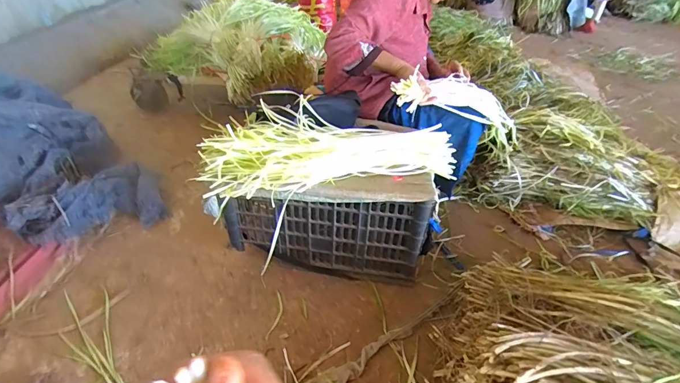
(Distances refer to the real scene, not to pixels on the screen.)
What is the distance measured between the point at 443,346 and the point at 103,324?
782 mm

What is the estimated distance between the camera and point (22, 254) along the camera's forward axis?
39.02 inches

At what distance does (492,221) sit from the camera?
3.975 ft

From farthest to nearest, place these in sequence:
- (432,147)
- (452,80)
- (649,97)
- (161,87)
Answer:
(649,97) > (161,87) > (452,80) > (432,147)

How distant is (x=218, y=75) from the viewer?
4.763 feet

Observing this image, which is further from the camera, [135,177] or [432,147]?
[135,177]

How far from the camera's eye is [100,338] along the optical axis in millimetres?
874

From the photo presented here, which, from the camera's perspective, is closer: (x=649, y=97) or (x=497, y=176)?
(x=497, y=176)

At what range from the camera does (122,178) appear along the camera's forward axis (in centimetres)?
111.2

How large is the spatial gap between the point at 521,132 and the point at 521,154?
0.095 metres

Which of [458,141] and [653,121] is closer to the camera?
[458,141]

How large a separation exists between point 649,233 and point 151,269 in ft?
4.862

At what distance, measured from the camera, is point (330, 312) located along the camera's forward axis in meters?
0.921

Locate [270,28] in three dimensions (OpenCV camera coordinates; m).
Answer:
(-0.272, -0.641, 1.460)

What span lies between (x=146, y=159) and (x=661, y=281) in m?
1.828

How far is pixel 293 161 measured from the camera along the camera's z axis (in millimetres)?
802

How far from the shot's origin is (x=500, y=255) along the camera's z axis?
962 mm

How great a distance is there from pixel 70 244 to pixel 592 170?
1.549 m

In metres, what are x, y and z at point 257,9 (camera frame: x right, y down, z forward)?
(-0.336, -0.744, 1.520)

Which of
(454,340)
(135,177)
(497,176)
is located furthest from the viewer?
(497,176)

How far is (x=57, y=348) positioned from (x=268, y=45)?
3.617 ft

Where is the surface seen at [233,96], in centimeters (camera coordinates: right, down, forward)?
(-42.7, -38.1, 149.3)

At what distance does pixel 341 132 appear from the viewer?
2.908ft
